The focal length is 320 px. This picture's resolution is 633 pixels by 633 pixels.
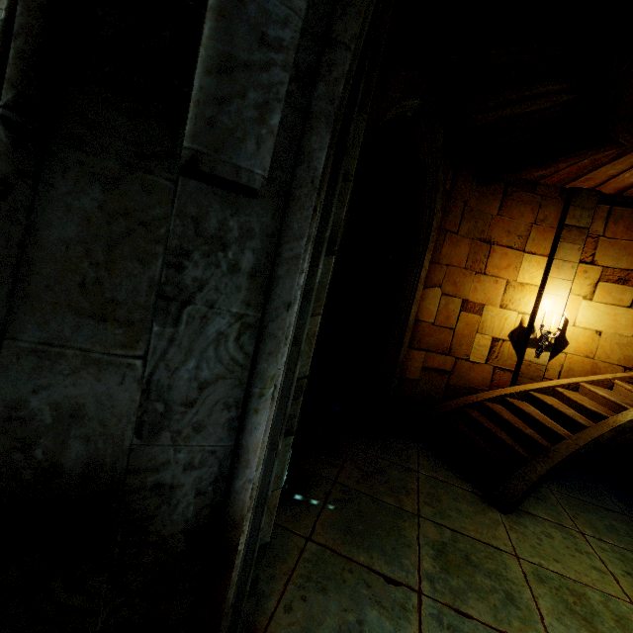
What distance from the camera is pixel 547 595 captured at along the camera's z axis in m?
3.22

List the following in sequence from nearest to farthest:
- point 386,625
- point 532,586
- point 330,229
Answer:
point 330,229 → point 386,625 → point 532,586

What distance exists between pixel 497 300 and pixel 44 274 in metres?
7.77

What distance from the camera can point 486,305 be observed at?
6.95 meters

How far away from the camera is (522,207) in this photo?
265 inches

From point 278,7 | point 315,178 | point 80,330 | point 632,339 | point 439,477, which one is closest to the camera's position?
point 278,7

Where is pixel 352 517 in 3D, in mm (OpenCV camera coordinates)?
(422, 2354, 3701)

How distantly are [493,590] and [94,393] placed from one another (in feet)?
13.7

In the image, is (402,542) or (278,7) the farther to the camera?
(402,542)

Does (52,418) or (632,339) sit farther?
(632,339)

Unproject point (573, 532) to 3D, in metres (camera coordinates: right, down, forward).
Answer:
(3.56, 3.00, 4.39)

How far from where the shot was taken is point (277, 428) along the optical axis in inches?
72.5

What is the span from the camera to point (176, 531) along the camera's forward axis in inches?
31.7

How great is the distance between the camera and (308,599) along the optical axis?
2629 millimetres

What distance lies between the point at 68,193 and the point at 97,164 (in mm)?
77

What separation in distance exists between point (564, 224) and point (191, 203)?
8202mm

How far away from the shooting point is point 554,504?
5.00 meters

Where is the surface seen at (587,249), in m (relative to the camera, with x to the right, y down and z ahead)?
(5.69, -1.40, 6.63)

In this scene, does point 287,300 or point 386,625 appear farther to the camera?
point 386,625

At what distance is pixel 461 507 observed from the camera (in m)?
4.37

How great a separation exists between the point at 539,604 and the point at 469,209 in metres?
6.17

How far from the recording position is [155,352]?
2.33 ft

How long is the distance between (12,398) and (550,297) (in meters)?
8.27
